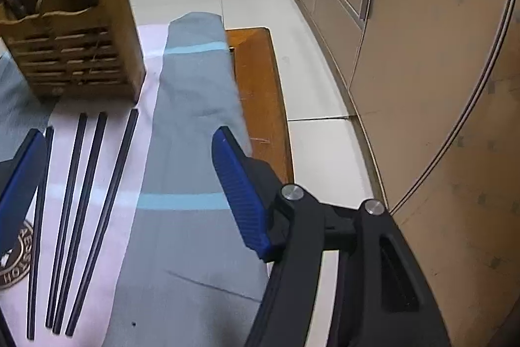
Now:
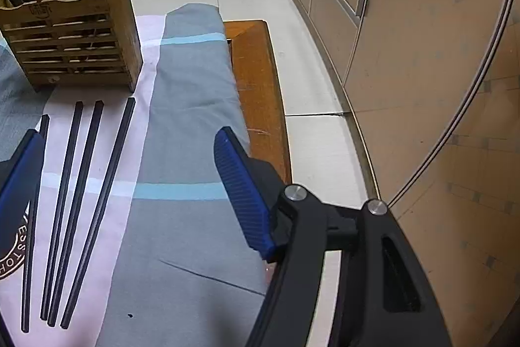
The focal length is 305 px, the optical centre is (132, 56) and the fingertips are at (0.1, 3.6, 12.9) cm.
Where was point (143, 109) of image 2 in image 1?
[146, 120]
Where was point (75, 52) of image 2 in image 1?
[78, 64]
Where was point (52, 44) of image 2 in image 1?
[55, 57]
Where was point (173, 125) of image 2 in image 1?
[176, 135]
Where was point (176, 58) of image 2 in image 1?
[179, 67]
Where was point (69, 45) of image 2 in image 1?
[72, 58]
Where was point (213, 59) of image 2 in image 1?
[215, 68]
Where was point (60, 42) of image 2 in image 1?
[62, 55]
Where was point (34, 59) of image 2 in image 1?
[37, 71]
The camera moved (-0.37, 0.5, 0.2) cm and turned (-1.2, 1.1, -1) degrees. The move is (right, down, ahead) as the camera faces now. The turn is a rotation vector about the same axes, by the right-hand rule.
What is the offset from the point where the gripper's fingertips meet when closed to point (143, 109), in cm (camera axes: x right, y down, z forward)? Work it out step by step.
In image 1: (146, 120)
Lens distortion: small
Without the rotation = (146, 120) rotated by (1.2, -1.1, 1) degrees = (139, 114)
Disparity in y = 114 - 109 = 5 px, too small to triangulate
Estimated depth ≈ 31.2 cm
Right of the camera = (x - centre x) * depth / focal length = (143 - 132) * 31.2 / 305 = 1.1 cm
Down from the camera = (y - centre y) * depth / focal length = (109 - 56) * 31.2 / 305 = 5.4 cm
From the fingertips = (right, down, depth) - fingertips = (1.1, 5.4, 31.2) - (0.1, 3.6, 12.9) = (1.0, 1.8, 18.3) cm
Between the fingers? no
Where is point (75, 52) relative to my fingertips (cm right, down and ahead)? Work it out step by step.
In image 1: (78, 64)
Lens distortion: small
Without the rotation = (78, 64) rotated by (1.2, -1.1, 1) degrees = (72, 57)
Disparity in y = 57 - 52 = 5 px, too small to triangulate
Estimated depth ≈ 32.1 cm
Right of the camera = (x - centre x) * depth / focal length = (75 - 132) * 32.1 / 305 = -6.0 cm
Down from the camera = (y - centre y) * depth / focal length = (52 - 56) * 32.1 / 305 = -0.4 cm
From the fingertips = (right, down, depth) - fingertips = (-6.0, -0.4, 32.1) - (0.1, 3.6, 12.9) = (-6.1, -4.0, 19.2) cm
Between the fingers? no
